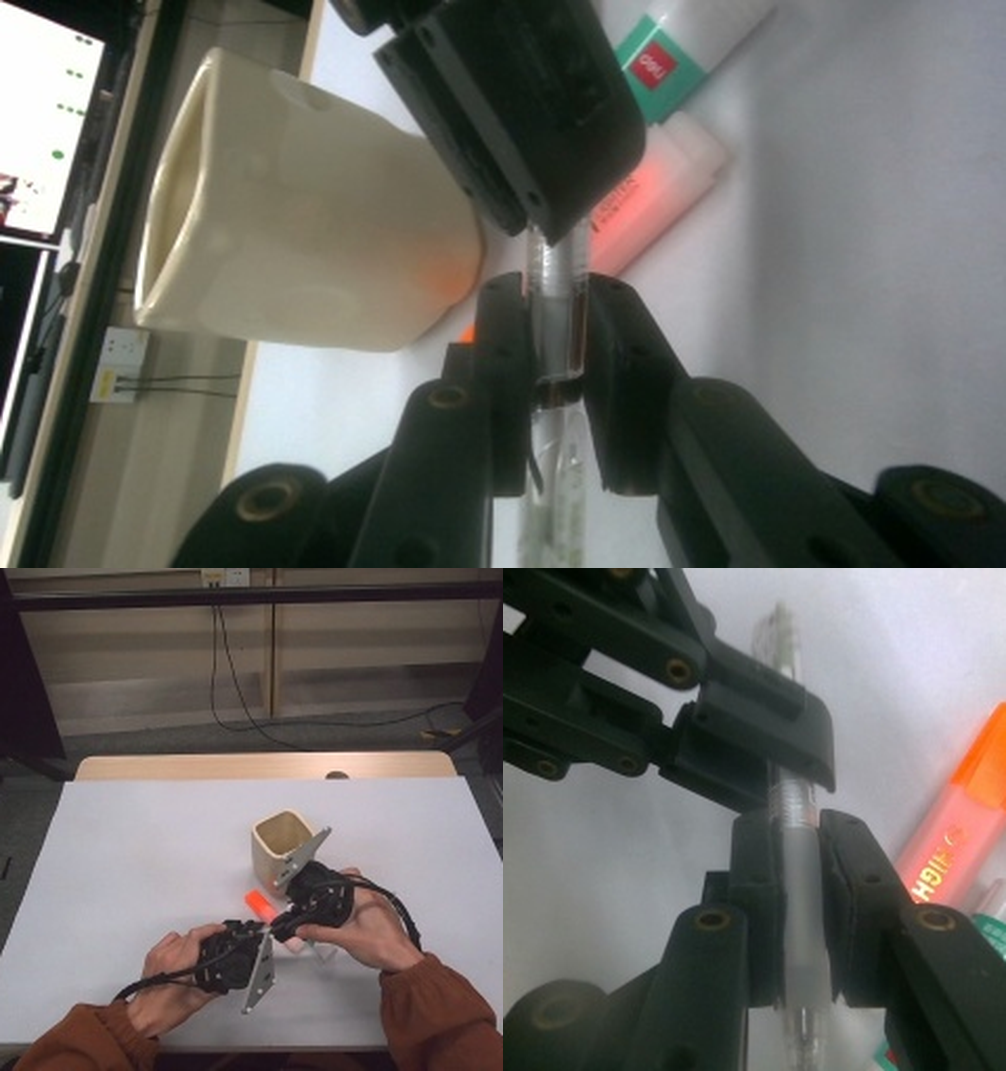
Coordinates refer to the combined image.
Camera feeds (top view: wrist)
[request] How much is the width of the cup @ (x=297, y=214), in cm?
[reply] Probably around 9.5 cm.
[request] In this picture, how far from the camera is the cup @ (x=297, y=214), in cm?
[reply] The depth is 15.7 cm.
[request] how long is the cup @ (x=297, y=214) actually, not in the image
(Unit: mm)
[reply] Approximately 137 mm.
